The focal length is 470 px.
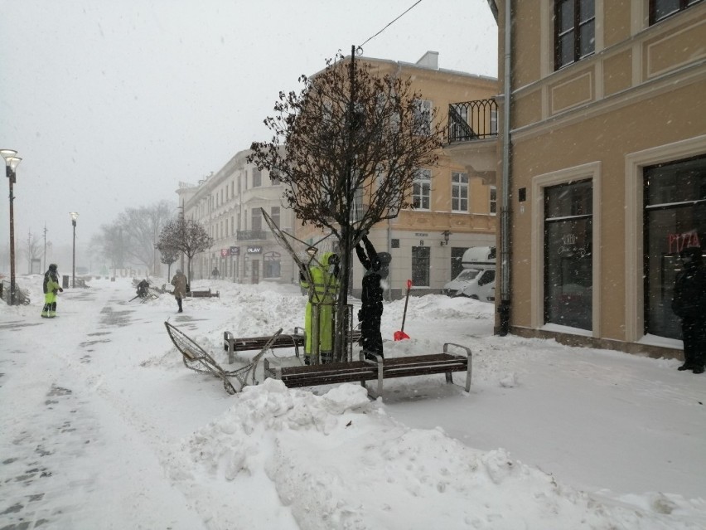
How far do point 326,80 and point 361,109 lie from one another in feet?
2.01

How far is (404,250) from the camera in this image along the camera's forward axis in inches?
935

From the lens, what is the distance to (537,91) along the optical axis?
942 cm

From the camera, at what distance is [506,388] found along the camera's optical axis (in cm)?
581

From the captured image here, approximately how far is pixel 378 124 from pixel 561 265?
537cm

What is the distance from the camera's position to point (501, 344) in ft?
28.8

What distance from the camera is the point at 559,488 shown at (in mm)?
2805

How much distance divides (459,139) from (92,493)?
1059cm

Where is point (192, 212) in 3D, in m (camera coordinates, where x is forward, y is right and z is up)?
(73.06, -25.03, 8.15)

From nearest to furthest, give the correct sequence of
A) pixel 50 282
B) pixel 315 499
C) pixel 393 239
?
pixel 315 499 → pixel 50 282 → pixel 393 239

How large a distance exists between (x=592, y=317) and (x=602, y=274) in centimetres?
82

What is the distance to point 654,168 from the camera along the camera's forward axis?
7.45 meters

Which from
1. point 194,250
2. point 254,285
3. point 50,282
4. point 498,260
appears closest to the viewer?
point 498,260

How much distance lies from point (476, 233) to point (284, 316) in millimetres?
15847

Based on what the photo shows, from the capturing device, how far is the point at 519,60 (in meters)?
10.0

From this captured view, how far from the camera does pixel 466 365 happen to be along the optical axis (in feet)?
18.2

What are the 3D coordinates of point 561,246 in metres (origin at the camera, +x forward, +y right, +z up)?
(9.20, 4.10, 0.36)

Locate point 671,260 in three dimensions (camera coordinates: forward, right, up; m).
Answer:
(7.36, 5.01, 0.08)

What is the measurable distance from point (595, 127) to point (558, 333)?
3766 mm

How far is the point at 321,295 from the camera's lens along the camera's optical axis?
6.02 m

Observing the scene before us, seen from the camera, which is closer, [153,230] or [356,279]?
[356,279]

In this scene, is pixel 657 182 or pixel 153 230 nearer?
pixel 657 182

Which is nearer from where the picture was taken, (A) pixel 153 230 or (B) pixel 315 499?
(B) pixel 315 499
